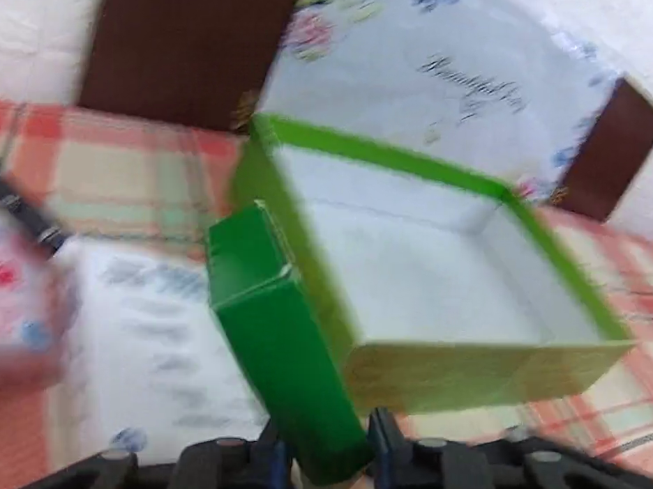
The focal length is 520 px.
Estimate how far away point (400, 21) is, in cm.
45.3
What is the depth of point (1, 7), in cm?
32.3
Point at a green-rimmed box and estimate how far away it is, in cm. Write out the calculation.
Position in the image: (446, 298)
Edge pixels: (307, 124), (516, 401)
Span in the image = sqrt((516 - 307)^2 + (401 - 124)^2) = 347 px
Physical span ≈ 25.2 cm
Distance from the camera = focal length * physical span / span in the image = 520 * 25.2 / 347 = 37.8 cm
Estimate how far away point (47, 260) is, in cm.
23.5
